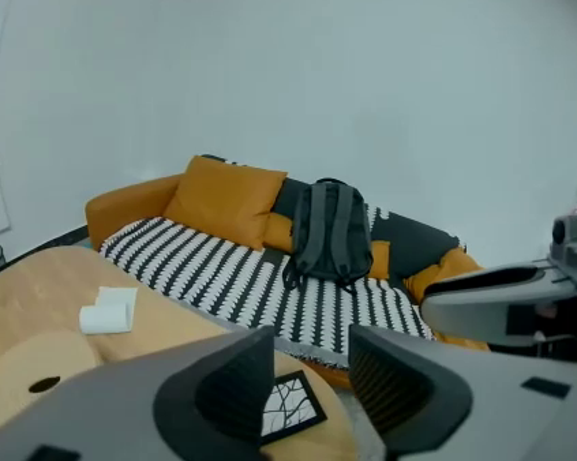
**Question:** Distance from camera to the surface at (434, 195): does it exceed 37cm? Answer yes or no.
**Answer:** Yes

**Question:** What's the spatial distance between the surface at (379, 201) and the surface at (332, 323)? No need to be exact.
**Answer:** Approx. 66cm

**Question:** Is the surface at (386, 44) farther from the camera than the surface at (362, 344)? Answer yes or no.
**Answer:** Yes

